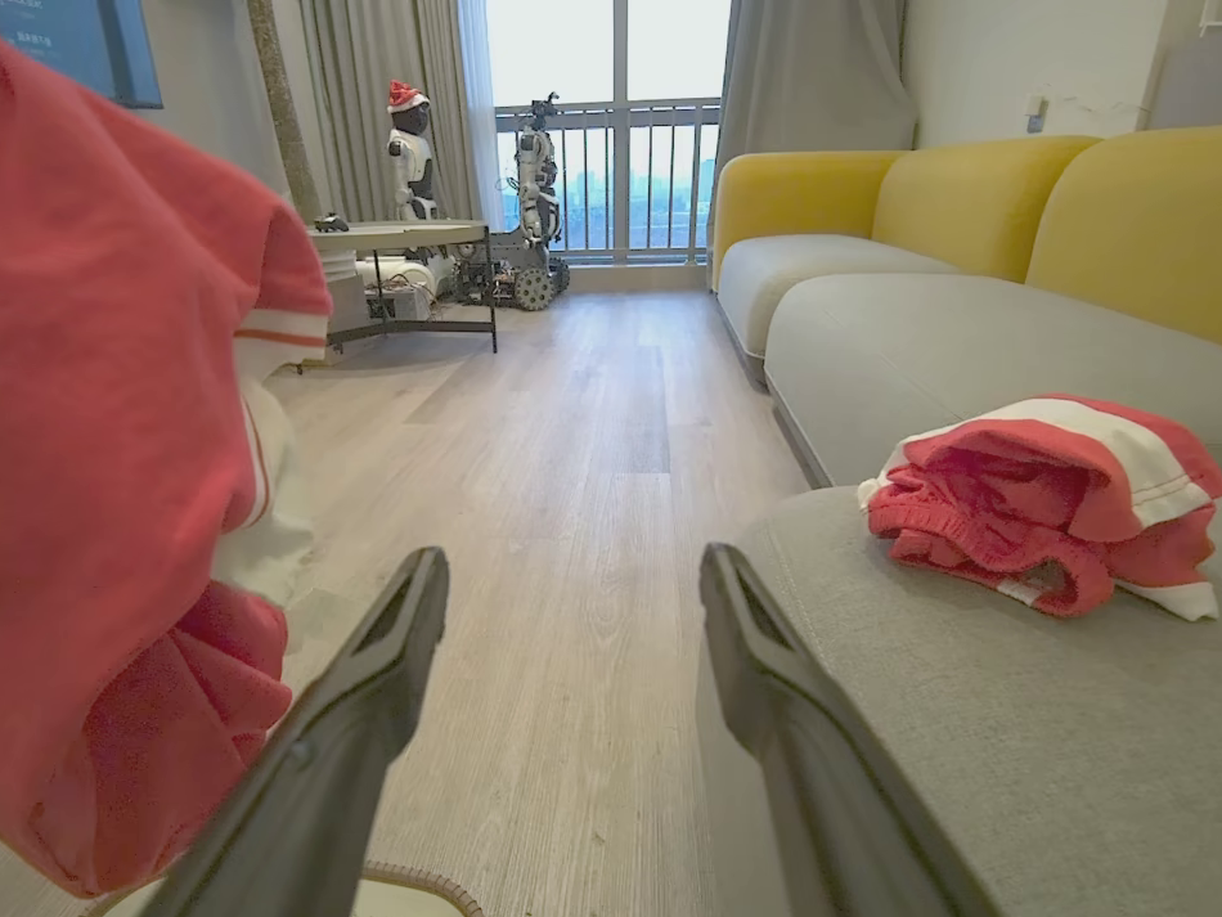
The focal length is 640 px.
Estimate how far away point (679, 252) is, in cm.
394.7
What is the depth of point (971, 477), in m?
0.38
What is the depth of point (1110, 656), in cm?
31.8
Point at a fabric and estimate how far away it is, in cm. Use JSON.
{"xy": [1218, 226], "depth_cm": 100.8}
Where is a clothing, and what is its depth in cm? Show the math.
Pixel: (1041, 499)
Edge pixels: (1031, 604), (1055, 395)
Apparent size = √((1055 − 1031)² + (604 − 395)²) = 210 px
Actual size ≈ 11.8 cm
Distance from the camera = focal length × actual size / apparent size = 640 × 11.8 / 210 = 36.0 cm
